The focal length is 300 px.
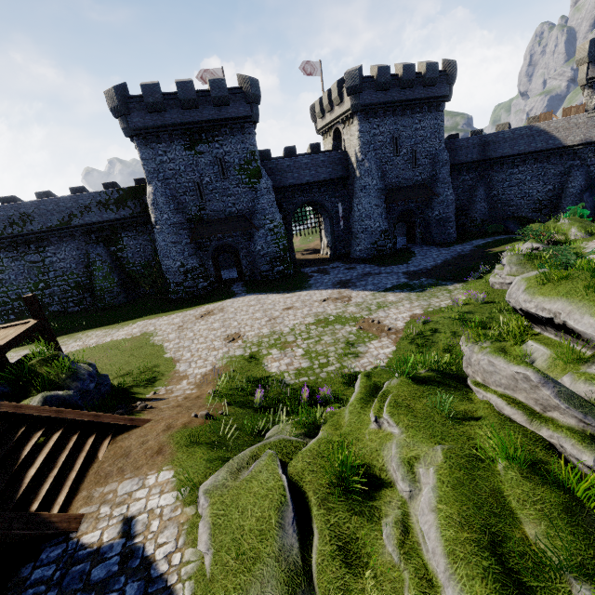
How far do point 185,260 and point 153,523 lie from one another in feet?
78.1

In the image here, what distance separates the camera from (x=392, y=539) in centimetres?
440

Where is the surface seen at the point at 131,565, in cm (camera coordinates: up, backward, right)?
(-444, -492, -275)

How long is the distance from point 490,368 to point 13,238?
35638 millimetres

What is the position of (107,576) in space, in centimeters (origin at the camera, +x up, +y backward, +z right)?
(-453, -482, -308)

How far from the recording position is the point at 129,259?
29.3 m

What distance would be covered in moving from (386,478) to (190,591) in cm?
352

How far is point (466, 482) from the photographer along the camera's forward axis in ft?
14.6

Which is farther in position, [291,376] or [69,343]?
[69,343]

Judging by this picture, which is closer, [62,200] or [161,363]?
[161,363]

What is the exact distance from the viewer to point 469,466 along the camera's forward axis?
187 inches

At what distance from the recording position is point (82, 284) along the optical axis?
2878 centimetres

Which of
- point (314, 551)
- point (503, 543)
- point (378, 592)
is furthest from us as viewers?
point (314, 551)

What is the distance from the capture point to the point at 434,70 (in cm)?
2794

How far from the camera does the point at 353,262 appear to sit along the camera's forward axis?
101 ft

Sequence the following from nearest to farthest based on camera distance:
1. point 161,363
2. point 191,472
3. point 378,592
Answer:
point 378,592 < point 191,472 < point 161,363

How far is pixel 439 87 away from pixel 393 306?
25109 millimetres

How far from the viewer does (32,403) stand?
8391 mm

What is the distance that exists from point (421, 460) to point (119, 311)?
27349mm

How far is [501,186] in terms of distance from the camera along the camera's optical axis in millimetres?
34000

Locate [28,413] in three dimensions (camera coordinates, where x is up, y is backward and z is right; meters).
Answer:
(-2.99, -7.68, -6.94)

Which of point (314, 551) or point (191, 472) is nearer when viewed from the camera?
point (314, 551)

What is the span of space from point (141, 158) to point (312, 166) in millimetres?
16048
